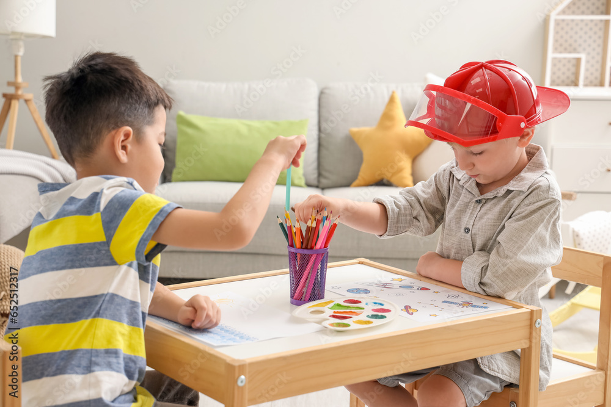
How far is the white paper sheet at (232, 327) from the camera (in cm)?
241.5
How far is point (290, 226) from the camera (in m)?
2.543
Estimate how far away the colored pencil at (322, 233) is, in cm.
253.8
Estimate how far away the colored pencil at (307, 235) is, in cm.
254.3
